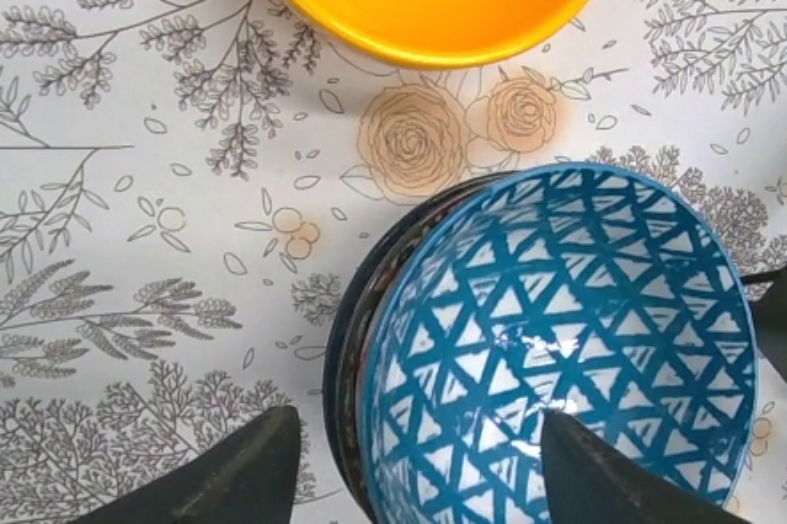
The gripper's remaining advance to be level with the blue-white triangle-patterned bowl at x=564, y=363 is 2.2 inches.
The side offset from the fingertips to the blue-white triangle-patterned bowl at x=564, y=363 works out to 1.8 inches to the right.
